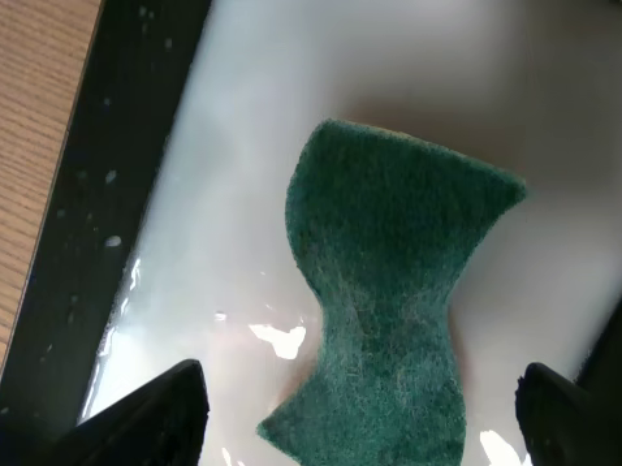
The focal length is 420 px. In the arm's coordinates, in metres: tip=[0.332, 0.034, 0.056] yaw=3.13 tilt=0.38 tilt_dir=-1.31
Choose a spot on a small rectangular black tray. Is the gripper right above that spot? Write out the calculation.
Small rectangular black tray: at (83, 195)
Where the gripper would land: (371, 337)
Offset right in the picture ≈ -0.093 m
Offset up in the picture ≈ 0.041 m
Picture right, in the arm's axes = (cos(yaw), sin(yaw)) = (cos(3.13), sin(3.13)) = (-1.000, 0.012)
Picture up, in the arm's axes = (-sin(yaw), cos(yaw)) = (-0.012, -1.000)
Move = offset right × picture right + offset up × picture up = -0.093 × (-1.000, 0.012) + 0.041 × (-0.012, -1.000) = (0.093, -0.042) m
Target = tip + move = (0.332, 0.034) + (0.093, -0.042) = (0.425, -0.008) m
Length of the move = √(0.093² + (-0.042)²) = 0.102 m
Lined up (within 0.02 m)? 0.102 ≥ 0.02, so no
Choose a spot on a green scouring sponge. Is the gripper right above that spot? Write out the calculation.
Green scouring sponge: at (393, 260)
Where the gripper would land: (371, 337)
Offset right in the picture ≈ 0.007 m
Offset up in the picture ≈ 0.024 m
Picture right, in the arm's axes = (cos(yaw), sin(yaw)) = (cos(3.13), sin(3.13)) = (-1.000, 0.012)
Picture up, in the arm's axes = (-sin(yaw), cos(yaw)) = (-0.012, -1.000)
Move = offset right × picture right + offset up × picture up = 0.007 × (-1.000, 0.012) + 0.024 × (-0.012, -1.000) = (-0.007, -0.024) m
Target = tip + move = (0.332, 0.034) + (-0.007, -0.024) = (0.325, 0.010) m
Length of the move = √((-0.007)² + (-0.024)²) = 0.025 m
Lined up (within 0.02 m)? 0.025 ≥ 0.02, so no
